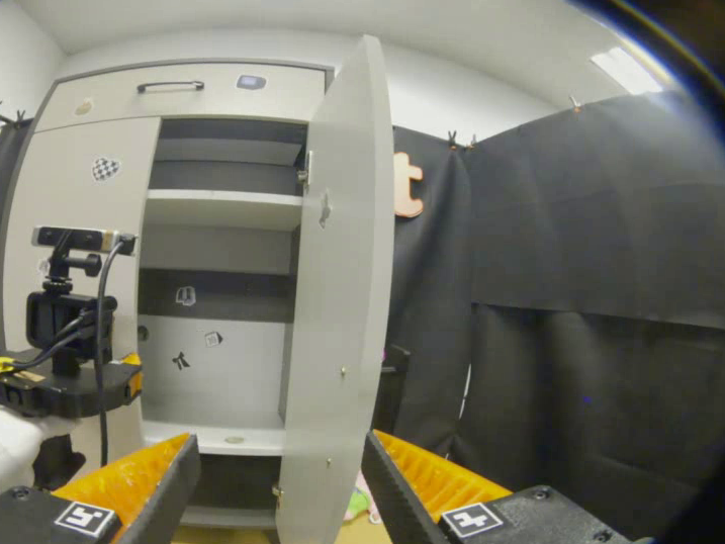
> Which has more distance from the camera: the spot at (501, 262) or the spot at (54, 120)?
The spot at (501, 262).
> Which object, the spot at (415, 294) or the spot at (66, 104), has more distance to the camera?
The spot at (415, 294).
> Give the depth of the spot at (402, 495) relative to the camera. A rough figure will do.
8 cm.
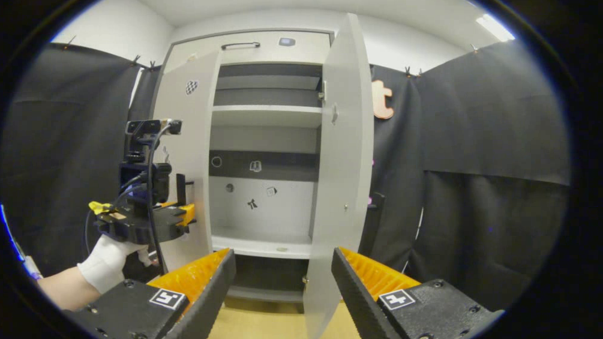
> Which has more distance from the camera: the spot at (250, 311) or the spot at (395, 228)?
The spot at (395, 228).
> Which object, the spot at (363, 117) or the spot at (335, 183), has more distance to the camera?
The spot at (335, 183).
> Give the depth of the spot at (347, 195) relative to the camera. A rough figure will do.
22 cm.
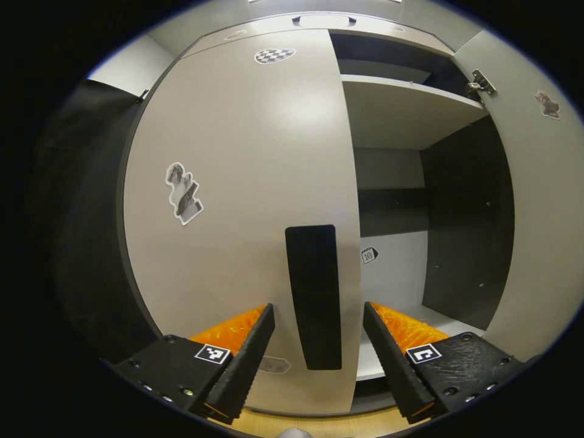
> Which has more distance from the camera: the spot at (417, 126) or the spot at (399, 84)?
The spot at (417, 126).
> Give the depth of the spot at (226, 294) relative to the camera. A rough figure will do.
16 cm.
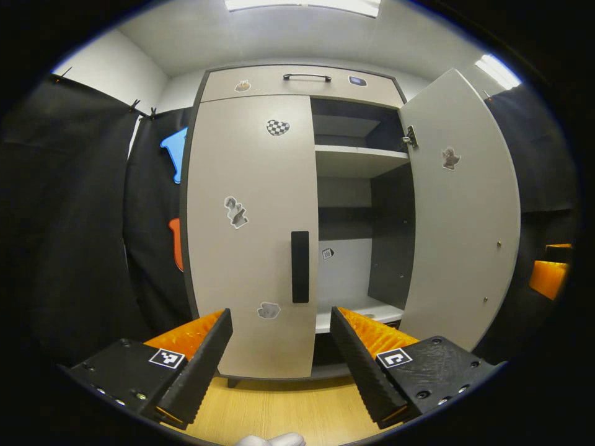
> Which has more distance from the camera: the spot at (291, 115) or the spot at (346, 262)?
The spot at (346, 262).
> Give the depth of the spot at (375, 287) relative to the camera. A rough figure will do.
57 cm.
